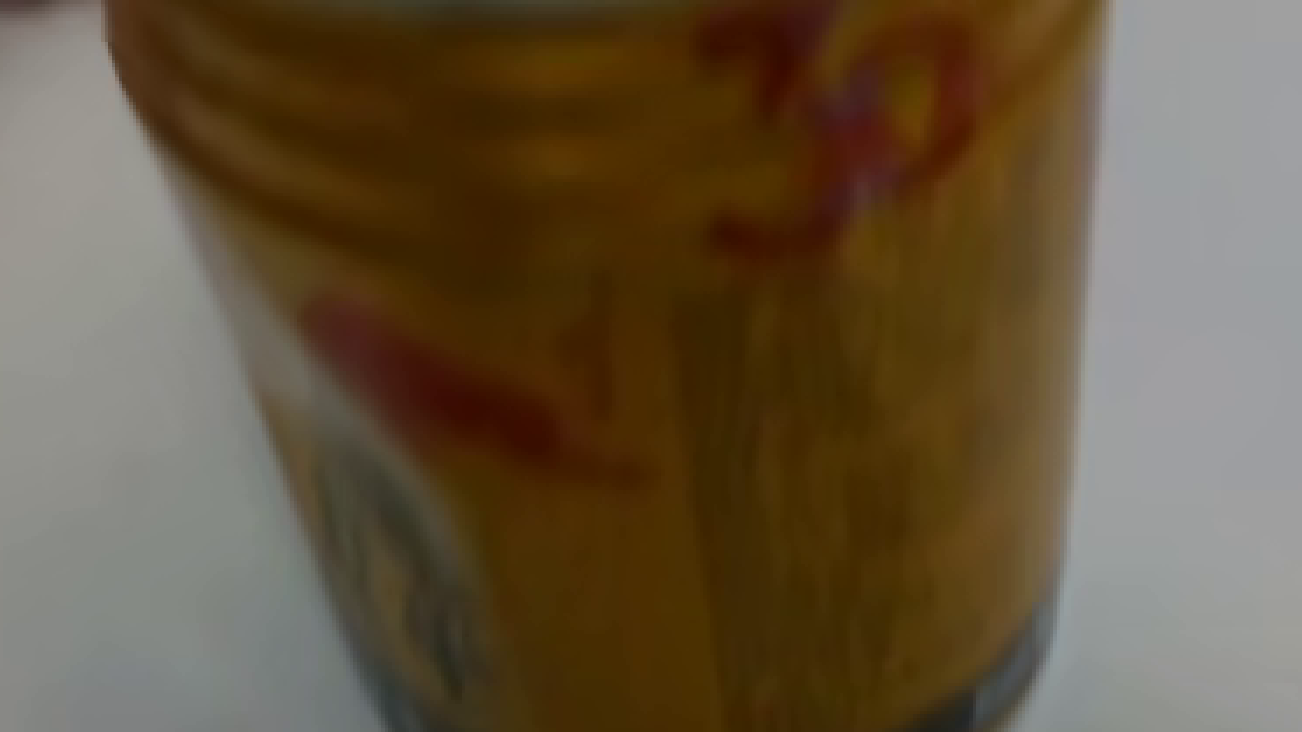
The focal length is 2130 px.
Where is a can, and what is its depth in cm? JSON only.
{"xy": [631, 166], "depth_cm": 11.3}
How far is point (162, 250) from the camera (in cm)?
22.5
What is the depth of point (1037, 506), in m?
0.160
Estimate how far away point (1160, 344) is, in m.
0.210
